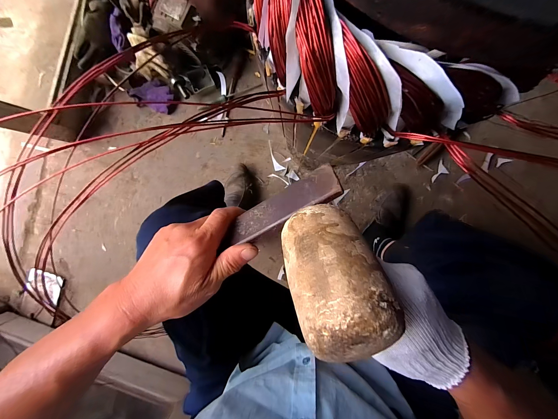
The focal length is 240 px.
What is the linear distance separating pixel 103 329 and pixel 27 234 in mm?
986

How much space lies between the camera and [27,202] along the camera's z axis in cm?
86.8

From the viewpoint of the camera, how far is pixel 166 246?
231 millimetres

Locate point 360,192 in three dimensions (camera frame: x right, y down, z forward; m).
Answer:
(0.275, -0.058, 0.802)

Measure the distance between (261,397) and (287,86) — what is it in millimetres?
342

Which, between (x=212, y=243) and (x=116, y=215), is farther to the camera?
(x=116, y=215)

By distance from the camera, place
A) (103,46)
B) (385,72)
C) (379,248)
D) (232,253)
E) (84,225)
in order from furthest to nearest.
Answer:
(84,225) > (103,46) > (379,248) > (232,253) > (385,72)

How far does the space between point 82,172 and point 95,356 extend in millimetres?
885

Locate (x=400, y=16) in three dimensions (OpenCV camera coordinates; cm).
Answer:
(3.8, -6.0, 7.5)

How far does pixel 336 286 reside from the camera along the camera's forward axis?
0.475 ft

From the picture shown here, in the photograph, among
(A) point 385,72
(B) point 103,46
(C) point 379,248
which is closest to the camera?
(A) point 385,72

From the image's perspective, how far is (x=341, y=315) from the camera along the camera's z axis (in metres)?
0.135

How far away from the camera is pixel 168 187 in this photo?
2.688 feet

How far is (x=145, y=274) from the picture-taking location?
0.738ft

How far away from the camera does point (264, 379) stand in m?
0.311

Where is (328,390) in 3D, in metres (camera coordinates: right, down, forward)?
(0.064, 0.233, 0.307)

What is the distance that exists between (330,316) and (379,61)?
14.7 cm

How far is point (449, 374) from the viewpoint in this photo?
7.93 inches

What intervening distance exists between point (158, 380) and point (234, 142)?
854 mm

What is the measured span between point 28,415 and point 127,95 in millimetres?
810

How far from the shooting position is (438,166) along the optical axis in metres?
0.775

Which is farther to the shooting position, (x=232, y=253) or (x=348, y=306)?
(x=232, y=253)
